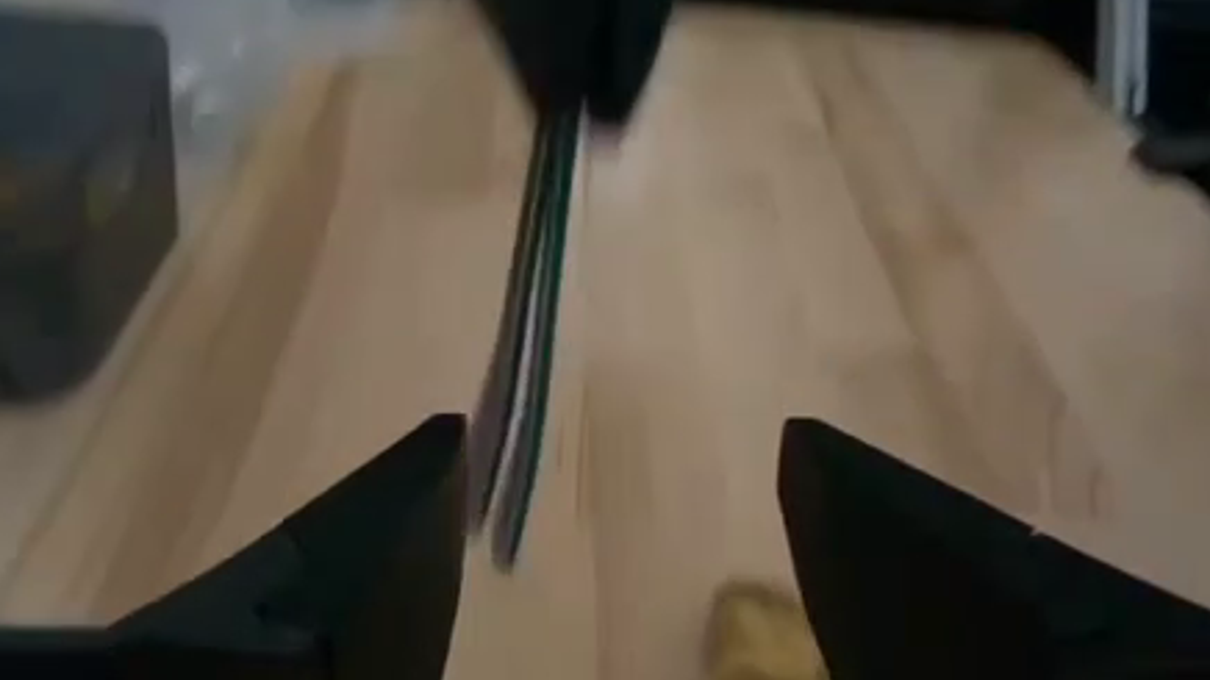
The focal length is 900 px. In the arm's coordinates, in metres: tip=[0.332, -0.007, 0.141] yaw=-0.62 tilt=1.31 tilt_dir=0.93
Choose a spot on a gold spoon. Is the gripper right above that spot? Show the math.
Gold spoon: at (761, 653)
Spot straight below the gripper: below the image
Gap right in the image ≈ 0.057 m
Gap up in the image ≈ 0.069 m
Image right, in the arm's axes = (cos(yaw), sin(yaw)) = (cos(-0.62), sin(-0.62)) = (0.814, -0.581)
Image up, in the arm's axes = (-sin(yaw), cos(yaw)) = (0.581, 0.814)
Move = gap right * image right + gap up * image up = 0.057 * (0.814, -0.581) + 0.069 * (0.581, 0.814) = (0.086, 0.023) m
Target = tip + move = (0.332, -0.007) + (0.086, 0.023) = (0.418, 0.016) m
Length of the move = sqrt(0.086^2 + 0.023^2) = 0.089 m
Lined up (within 0.02 m)? 0.089 >= 0.02, so no
